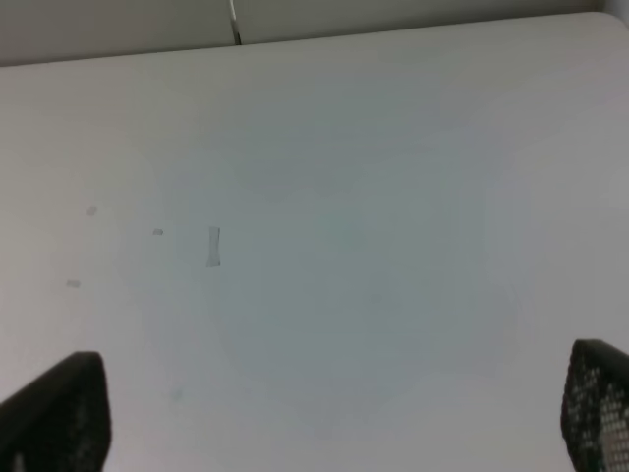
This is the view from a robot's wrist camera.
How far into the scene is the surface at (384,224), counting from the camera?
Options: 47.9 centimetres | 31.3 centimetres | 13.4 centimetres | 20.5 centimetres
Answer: 47.9 centimetres
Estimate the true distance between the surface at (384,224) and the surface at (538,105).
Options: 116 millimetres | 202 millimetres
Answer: 202 millimetres
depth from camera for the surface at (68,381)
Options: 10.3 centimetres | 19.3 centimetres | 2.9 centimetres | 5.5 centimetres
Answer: 10.3 centimetres
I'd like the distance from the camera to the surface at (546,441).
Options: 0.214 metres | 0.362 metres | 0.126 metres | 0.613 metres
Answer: 0.362 metres
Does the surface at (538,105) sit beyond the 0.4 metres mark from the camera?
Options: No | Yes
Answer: Yes
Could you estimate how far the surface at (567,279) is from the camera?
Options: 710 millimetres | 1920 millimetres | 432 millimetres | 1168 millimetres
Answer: 432 millimetres
